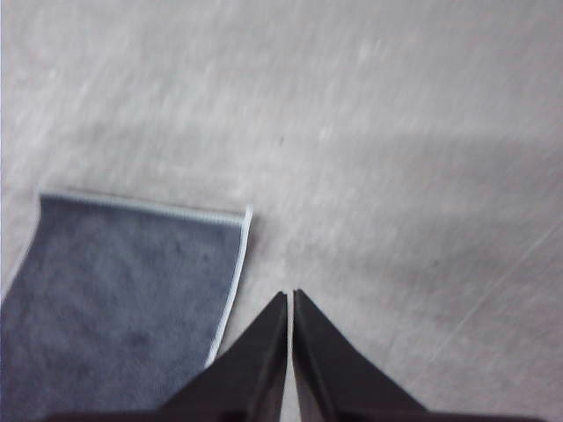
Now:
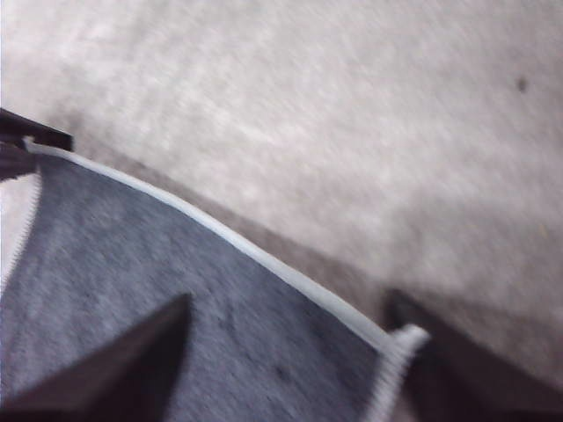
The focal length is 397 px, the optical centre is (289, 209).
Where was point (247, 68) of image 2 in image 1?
[173, 142]
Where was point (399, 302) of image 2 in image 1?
on the gripper
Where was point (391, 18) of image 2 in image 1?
[237, 119]
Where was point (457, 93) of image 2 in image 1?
[263, 144]
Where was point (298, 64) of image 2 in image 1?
[199, 139]
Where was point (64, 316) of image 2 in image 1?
[67, 285]
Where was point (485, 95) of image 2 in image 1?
[271, 144]
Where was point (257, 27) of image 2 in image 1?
[176, 124]
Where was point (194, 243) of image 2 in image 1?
[154, 223]
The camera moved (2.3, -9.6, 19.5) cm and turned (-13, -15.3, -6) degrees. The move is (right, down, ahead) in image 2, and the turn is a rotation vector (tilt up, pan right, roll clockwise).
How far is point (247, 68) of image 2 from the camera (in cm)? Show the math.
In image 1: (173, 142)
Lens distortion: small
With the camera's turn undone = (173, 142) rotated by (13, 15.3, 6) degrees = (291, 41)
Parallax in x = 291 − 247 = 44 px
Pixels from centre = 291 − 289 = 2 px
Depth = (focal length × move right − pixels from centre × move ahead) / parallax = (397 × 2.3 − 2 × 19.5) / 44 = (913.1 − 39) / 44 = 874.1 / 44 = 19.9 cm
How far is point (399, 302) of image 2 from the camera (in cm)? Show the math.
In image 1: it moves with the camera, so can't triangulate
Depth ≈ 11.5 cm
